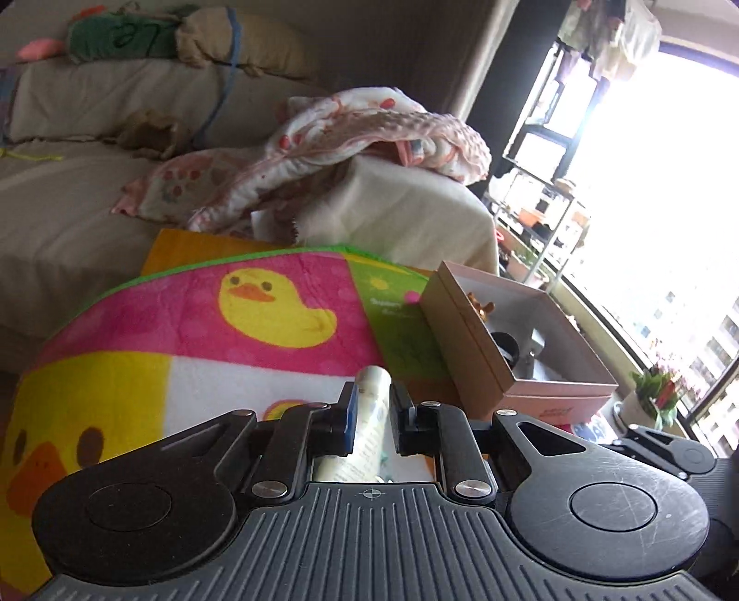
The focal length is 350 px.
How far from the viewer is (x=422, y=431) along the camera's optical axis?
98 mm

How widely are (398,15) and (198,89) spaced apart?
67.0 cm

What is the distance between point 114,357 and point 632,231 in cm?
266.3

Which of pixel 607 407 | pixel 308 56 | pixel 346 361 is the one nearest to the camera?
pixel 346 361

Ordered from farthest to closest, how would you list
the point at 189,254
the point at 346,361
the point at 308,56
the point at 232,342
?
1. the point at 308,56
2. the point at 189,254
3. the point at 346,361
4. the point at 232,342

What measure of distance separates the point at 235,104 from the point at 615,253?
2.446 meters

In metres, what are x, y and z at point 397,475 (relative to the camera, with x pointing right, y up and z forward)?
(0.019, -0.122, 0.228)

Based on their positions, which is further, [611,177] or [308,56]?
[611,177]

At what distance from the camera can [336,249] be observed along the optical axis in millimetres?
472

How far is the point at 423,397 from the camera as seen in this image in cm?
30.3

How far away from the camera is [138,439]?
168 millimetres

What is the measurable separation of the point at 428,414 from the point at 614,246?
2604 mm

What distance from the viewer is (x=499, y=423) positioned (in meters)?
0.088

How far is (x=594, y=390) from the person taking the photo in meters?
0.307

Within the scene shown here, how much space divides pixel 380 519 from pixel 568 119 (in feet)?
10.004

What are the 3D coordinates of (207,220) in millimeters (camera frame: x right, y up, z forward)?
(-228, 118, 437)

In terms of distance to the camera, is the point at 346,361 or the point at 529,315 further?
the point at 529,315

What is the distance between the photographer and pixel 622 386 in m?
1.576

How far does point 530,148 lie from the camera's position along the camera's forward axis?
2660 millimetres

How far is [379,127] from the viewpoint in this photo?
43.1 cm

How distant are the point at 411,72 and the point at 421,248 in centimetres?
69.9

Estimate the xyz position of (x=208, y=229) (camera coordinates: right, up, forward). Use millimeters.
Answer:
(-229, 107, 441)

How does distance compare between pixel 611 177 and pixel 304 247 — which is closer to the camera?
pixel 304 247
